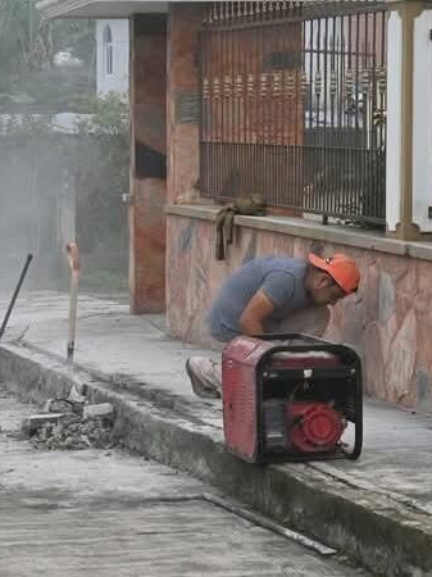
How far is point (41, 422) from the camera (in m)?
12.586
